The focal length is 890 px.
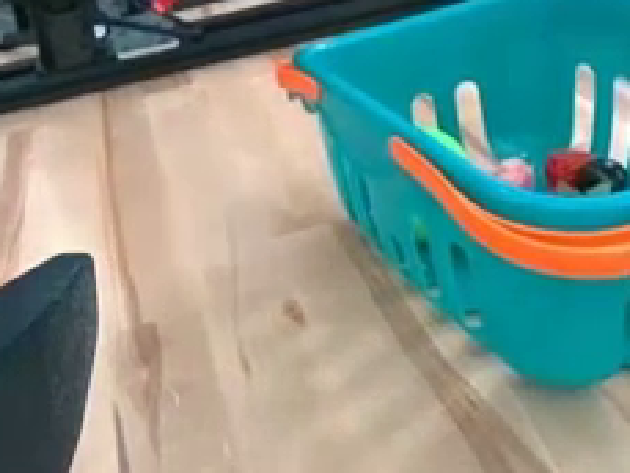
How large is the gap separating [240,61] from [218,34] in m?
0.037

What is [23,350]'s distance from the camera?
0.278ft

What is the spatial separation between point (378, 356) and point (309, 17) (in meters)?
0.458

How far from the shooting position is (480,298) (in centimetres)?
33.5

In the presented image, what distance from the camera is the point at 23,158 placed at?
2.045 ft

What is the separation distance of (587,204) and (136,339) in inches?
8.81

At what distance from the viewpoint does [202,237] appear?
484mm

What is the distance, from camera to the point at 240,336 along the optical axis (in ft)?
1.317

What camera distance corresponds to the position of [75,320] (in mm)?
97

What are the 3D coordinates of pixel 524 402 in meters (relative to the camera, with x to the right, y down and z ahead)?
(0.077, 0.060, 0.339)

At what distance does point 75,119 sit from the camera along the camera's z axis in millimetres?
675

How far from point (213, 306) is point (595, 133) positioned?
20.9 cm

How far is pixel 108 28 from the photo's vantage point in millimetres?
752

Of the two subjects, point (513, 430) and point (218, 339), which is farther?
point (218, 339)

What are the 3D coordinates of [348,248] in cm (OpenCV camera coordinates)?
(1.6, 0.5, 44.9)

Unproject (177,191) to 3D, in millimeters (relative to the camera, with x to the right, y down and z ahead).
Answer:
(-82, -28, 536)

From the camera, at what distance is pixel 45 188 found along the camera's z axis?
57.0 cm

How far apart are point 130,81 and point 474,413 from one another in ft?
1.579

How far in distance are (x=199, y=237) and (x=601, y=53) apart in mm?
227
